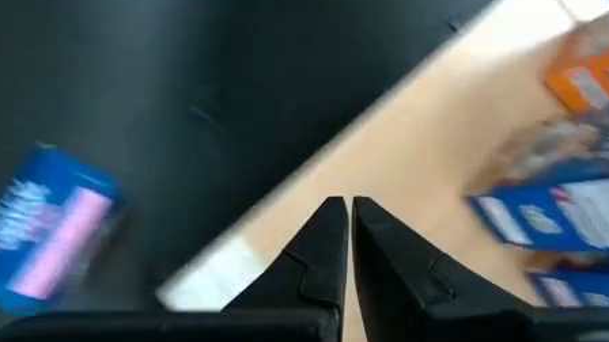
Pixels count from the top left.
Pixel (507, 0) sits 31 cm from the camera.
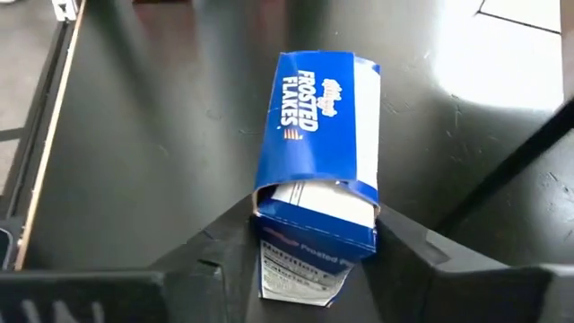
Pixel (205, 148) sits 24 cm from the camera.
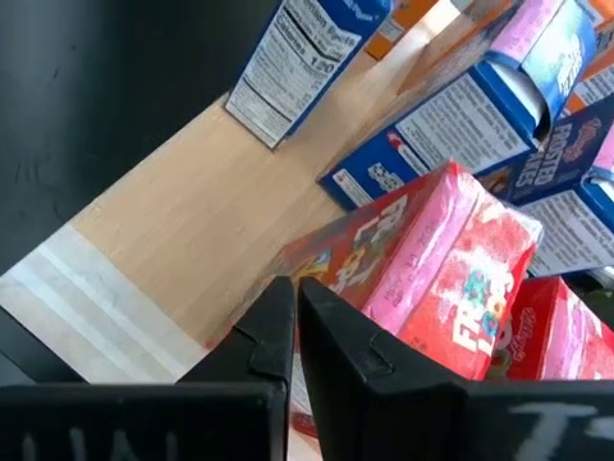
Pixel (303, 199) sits 25 cm from the camera.
